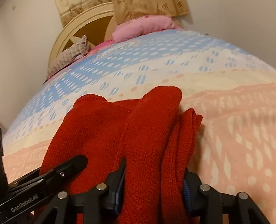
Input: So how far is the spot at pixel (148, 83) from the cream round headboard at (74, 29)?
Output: 153.2 cm
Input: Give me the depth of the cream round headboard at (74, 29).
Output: 121.6 cm
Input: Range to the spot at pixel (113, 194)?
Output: 6.8 cm
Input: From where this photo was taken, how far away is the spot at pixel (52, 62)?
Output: 143.9 cm
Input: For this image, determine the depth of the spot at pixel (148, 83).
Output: 25.4 cm
